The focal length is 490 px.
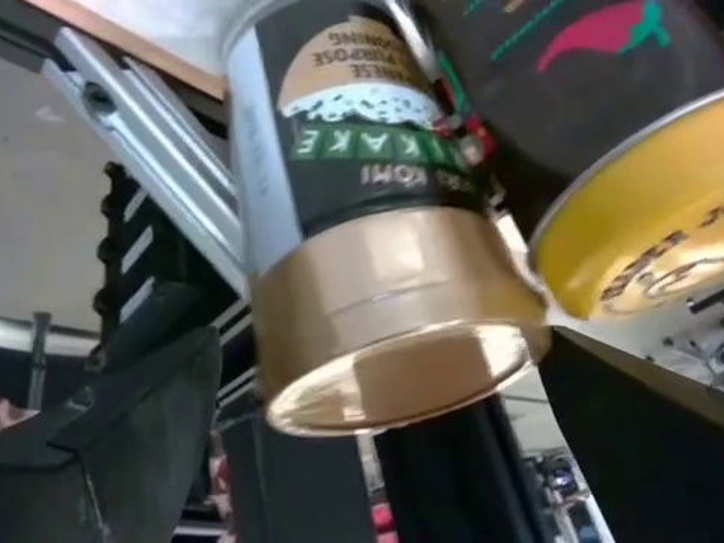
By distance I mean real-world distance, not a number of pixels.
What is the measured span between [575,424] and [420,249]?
0.151ft

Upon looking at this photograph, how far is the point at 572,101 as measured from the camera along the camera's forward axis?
0.083 m

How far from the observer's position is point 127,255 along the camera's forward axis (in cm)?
33.0

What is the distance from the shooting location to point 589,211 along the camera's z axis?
7.7 cm

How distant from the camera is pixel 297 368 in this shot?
8.7 cm

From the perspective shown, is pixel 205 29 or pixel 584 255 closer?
pixel 584 255

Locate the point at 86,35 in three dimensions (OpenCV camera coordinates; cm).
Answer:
(-8.0, -6.9, 13.8)

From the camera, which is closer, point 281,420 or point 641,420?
point 641,420

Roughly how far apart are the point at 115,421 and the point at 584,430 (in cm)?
8.1

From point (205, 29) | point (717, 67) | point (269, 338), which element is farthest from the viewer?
point (205, 29)

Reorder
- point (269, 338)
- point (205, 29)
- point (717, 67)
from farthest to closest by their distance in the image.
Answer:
point (205, 29)
point (269, 338)
point (717, 67)

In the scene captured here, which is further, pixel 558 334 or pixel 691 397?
pixel 558 334

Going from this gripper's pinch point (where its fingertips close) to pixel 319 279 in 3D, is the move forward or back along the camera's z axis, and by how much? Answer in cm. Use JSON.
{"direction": "back", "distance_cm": 1.9}

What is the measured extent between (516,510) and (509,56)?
0.142m

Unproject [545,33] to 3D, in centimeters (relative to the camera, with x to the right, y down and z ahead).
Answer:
(3.4, -4.4, 9.1)

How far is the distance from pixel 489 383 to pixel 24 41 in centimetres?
15.7

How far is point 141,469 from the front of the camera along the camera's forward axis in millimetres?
70

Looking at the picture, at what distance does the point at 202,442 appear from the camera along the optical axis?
0.094 meters

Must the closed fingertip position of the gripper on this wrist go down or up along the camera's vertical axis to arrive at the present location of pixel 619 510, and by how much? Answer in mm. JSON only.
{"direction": "down", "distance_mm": 23}

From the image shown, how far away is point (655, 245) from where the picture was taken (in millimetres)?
74

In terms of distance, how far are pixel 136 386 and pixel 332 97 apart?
0.070 m

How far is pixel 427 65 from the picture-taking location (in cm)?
12.2

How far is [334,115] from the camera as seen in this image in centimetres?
10.4

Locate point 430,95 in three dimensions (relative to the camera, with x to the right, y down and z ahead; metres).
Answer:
(0.016, -0.041, 0.116)

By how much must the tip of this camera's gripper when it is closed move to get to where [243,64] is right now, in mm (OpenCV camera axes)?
(-37, -71, 12)

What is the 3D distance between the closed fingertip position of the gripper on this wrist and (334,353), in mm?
28

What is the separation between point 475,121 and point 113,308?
0.300 m
